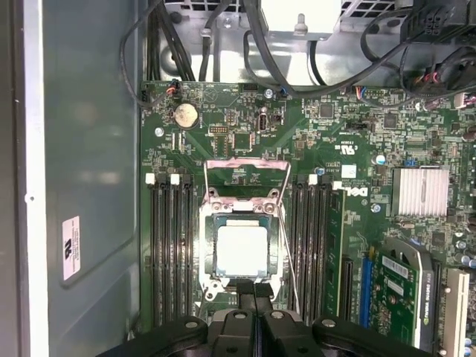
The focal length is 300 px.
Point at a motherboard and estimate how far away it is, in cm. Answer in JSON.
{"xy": [336, 189], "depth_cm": 24.9}
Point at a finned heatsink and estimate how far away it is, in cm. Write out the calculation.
Pixel: (420, 189)
Endpoints: (393, 191), (448, 192)
Span in the image = √((448 - 393)² + (192 - 191)²) = 55 px
Actual span ≈ 4.7 cm
Distance from the camera = focal length × actual span / span in the image = 300 × 4.7 / 55 = 25.6 cm
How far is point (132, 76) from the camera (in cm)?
24.2
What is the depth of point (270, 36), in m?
0.184
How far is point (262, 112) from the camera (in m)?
0.250
